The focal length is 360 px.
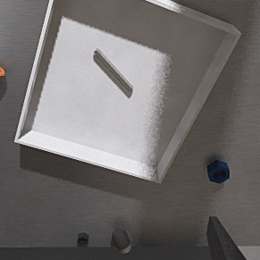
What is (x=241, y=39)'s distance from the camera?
0.387m

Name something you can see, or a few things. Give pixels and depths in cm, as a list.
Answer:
- plug (122, 240): 50.8 cm
- nut (218, 176): 47.4 cm
- tray (146, 57): 39.0 cm

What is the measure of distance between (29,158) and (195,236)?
0.272m

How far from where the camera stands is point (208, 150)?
0.459 metres

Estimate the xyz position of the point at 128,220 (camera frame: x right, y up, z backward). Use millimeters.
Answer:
(-3, -131, -518)

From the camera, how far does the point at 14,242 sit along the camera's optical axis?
53.5 centimetres

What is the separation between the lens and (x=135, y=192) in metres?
0.492

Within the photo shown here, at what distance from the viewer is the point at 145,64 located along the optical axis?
0.394m

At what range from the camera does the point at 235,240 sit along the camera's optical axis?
0.547 m

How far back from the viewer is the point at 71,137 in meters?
0.440

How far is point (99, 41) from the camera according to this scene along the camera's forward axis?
379 millimetres

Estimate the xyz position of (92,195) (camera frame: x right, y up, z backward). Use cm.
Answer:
(-5.2, -9.0, -49.2)

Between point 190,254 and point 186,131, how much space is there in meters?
0.517
